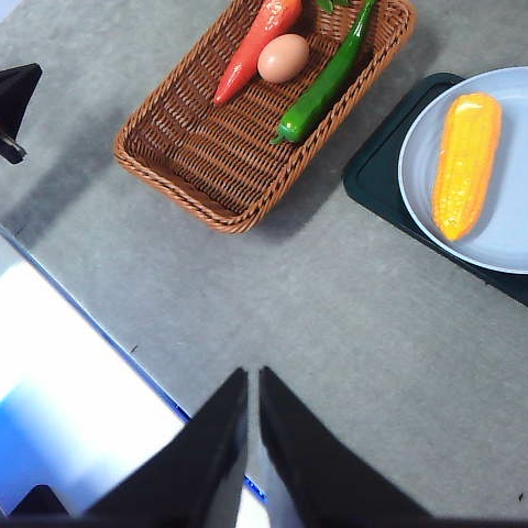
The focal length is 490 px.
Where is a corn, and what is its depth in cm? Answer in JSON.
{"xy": [473, 121], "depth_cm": 42.5}
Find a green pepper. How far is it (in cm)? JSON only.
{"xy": [299, 121], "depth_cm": 47.7}
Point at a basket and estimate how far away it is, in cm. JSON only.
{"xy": [206, 154], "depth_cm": 53.9}
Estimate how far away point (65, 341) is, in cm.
52.9
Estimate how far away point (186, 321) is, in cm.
48.1
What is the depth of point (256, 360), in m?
0.448
